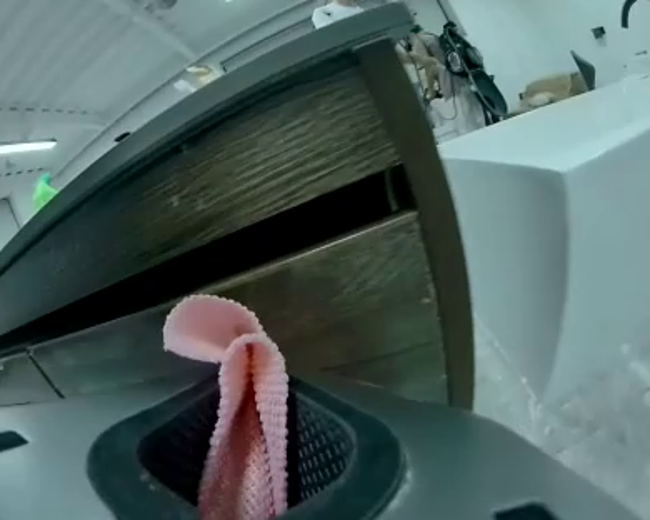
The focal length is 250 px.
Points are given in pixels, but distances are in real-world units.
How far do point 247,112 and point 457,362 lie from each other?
18.4cm

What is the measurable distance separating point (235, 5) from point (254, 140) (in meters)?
3.783

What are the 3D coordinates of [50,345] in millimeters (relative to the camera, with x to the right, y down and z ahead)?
(-235, 87, 135)

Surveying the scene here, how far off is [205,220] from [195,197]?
0.012 meters

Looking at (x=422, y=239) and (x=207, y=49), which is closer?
(x=422, y=239)

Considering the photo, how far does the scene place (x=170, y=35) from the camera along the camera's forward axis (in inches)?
72.25

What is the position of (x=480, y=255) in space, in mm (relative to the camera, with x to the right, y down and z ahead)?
(476, -7, 757)

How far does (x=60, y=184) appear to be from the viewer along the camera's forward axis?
9.589ft

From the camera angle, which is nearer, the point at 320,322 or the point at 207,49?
the point at 320,322

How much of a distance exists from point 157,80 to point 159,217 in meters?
4.193

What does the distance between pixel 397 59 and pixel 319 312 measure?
12.5 cm

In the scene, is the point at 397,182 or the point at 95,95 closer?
the point at 397,182

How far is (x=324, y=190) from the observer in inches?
4.33

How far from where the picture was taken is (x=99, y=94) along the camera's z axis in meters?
2.108

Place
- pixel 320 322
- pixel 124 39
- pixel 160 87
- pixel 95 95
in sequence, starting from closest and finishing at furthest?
pixel 320 322 < pixel 124 39 < pixel 95 95 < pixel 160 87

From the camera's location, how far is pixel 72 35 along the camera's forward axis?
1.037m

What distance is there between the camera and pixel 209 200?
10.6 cm

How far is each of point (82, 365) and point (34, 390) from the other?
0.166 m

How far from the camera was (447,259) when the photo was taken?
129 millimetres

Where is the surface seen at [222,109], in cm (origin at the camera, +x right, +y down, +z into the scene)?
(-4.1, -6.6, 9.1)

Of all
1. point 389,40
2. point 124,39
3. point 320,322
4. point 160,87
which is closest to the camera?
point 389,40

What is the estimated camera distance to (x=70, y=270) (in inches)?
4.32

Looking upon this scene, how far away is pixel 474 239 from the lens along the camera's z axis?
0.766 metres
